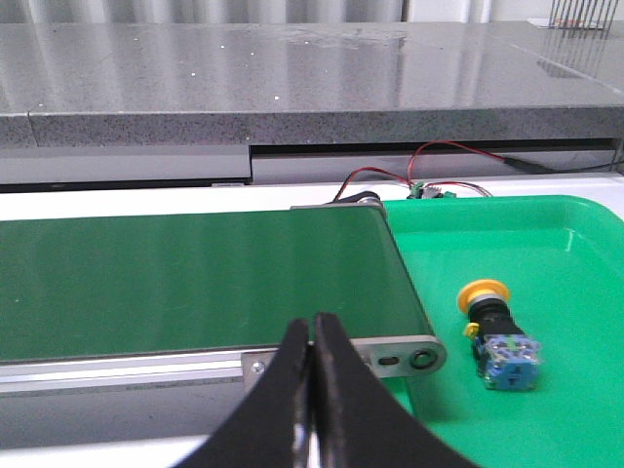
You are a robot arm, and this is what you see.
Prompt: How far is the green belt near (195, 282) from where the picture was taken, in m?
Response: 0.310 m.

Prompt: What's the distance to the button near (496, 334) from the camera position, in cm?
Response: 31.6 cm.

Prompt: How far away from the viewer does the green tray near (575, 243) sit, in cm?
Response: 44.9 cm.

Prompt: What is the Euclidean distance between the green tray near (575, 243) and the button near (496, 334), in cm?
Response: 18.9 cm.

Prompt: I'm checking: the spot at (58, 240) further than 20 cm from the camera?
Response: Yes.

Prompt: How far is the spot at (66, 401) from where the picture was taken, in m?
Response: 0.277 m.

